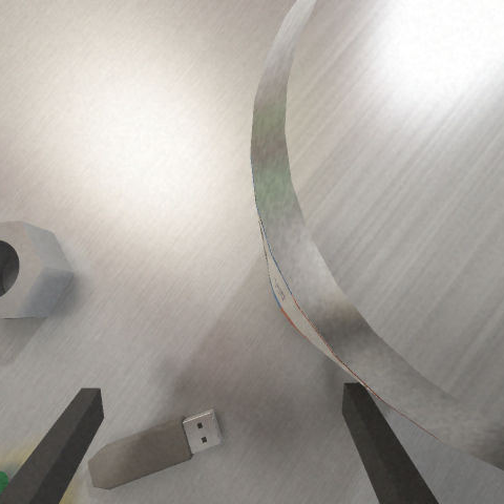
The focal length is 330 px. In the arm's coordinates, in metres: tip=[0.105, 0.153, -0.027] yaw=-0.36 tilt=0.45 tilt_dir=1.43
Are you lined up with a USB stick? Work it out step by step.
USB stick: at (153, 449)
Going straight down, the gripper lands at: (234, 382)
Error right in the image ≈ -0.030 m
Error up in the image ≈ -0.022 m
Image right, in the arm's axes = (cos(yaw), sin(yaw)) = (cos(-0.36), sin(-0.36)) = (0.936, -0.352)
Image up, in the arm's axes = (-sin(yaw), cos(yaw)) = (0.352, 0.936)
Move = error right · image right + error up · image up = -0.030 · (0.936, -0.352) + (-0.022) · (0.352, 0.936) = (-0.036, -0.010) m
Goal = tip + move = (0.105, 0.153) + (-0.036, -0.010) = (0.069, 0.143) m
Length of the move = √((-0.036)² + (-0.010)²) = 0.037 m
Lined up (within 0.02 m)? 0.037 ≥ 0.02, so no
